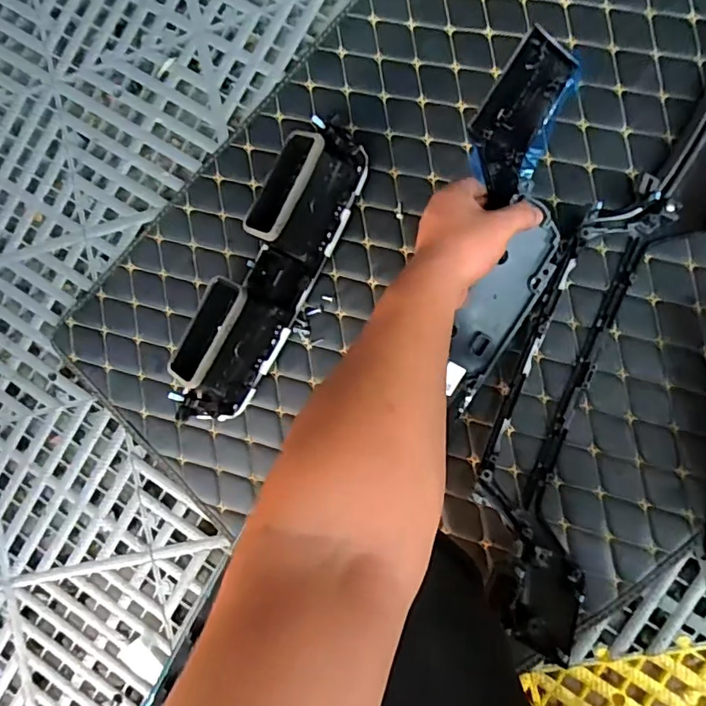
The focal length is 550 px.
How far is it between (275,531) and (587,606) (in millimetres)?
446

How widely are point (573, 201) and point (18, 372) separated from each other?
0.70 meters

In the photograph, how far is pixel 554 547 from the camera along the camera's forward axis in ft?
1.85

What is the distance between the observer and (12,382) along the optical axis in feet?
2.31

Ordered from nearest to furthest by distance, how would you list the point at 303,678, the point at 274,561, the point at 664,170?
the point at 303,678 < the point at 274,561 < the point at 664,170

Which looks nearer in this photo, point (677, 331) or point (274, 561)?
point (274, 561)

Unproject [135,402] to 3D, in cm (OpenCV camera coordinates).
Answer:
(-25.8, 5.9, 65.1)

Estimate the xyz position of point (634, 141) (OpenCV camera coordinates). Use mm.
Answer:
(296, -222, 579)

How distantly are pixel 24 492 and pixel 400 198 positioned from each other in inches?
23.73

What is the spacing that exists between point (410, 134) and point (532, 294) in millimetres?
239

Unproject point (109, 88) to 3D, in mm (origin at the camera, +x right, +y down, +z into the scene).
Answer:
(-306, -333, 690)

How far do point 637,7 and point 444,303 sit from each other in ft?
1.46

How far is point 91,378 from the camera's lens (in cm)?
66.9

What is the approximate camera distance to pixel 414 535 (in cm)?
29.3

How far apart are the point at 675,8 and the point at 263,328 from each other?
54.6cm

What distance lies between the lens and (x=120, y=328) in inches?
26.01

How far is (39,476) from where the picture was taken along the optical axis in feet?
2.31

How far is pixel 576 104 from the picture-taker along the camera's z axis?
0.58m

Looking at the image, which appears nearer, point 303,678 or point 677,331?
point 303,678

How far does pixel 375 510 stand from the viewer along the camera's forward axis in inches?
11.29

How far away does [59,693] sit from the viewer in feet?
2.25

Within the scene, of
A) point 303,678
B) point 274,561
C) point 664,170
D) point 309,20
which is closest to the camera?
point 303,678

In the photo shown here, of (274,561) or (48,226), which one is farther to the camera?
(48,226)
